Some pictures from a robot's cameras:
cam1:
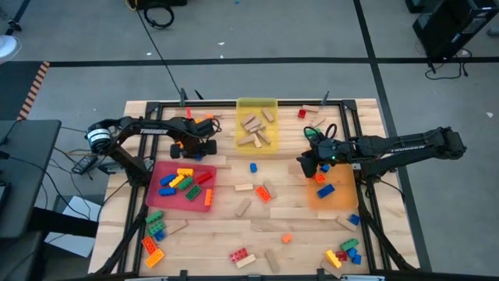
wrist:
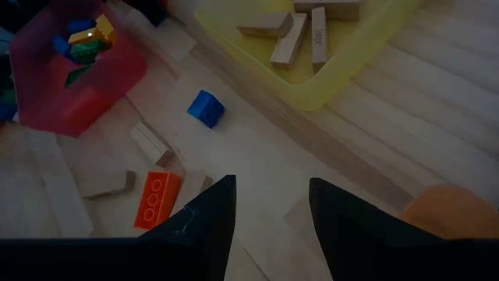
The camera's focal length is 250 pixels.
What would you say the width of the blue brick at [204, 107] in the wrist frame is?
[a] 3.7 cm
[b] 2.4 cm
[a]
